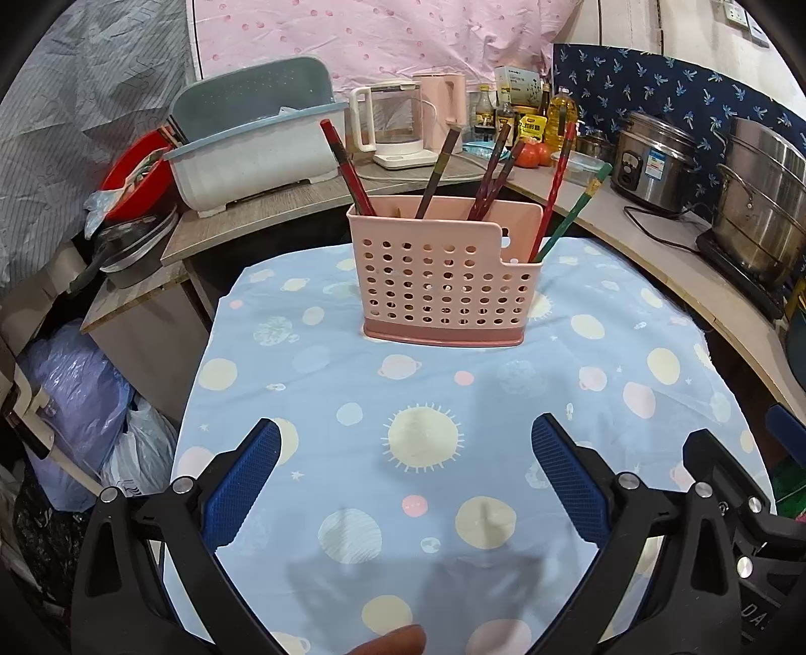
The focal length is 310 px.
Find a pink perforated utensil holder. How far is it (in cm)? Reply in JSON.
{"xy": [444, 282], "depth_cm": 29.0}
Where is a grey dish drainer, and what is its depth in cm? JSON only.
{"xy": [252, 151], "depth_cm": 49.0}
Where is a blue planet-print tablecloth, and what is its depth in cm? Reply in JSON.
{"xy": [423, 444], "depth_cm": 25.5}
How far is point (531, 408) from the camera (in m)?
0.273
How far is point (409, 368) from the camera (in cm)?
31.8
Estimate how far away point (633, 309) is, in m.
0.364
